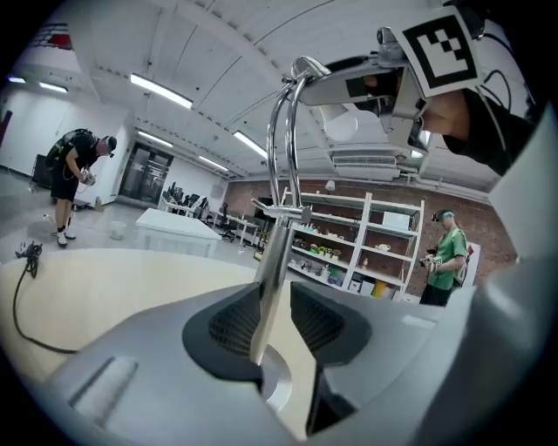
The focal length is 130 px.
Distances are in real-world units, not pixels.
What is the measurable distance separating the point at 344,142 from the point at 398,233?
212.2 cm

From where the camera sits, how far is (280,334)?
24.4cm

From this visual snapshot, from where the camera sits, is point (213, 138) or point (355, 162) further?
point (213, 138)

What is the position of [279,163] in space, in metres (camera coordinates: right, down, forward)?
(0.127, -1.932, 4.245)

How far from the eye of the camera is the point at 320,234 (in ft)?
8.952

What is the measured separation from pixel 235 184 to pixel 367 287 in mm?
6460

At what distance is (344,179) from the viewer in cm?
310.2

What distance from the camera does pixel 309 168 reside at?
394.3cm

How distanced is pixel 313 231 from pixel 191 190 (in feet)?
16.865

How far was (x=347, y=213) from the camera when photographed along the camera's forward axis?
2.948 metres

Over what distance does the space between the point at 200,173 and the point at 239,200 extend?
6.995 feet

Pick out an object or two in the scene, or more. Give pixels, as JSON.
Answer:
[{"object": "upright stem", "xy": [281, 219]}]

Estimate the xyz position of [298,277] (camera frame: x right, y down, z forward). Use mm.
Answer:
(502, 1257, 2729)

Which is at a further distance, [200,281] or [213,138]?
[213,138]

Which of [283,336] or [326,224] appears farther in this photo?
[326,224]

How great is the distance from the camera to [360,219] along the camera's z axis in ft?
8.898

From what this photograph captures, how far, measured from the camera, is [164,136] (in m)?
3.232

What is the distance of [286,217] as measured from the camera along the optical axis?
108 mm
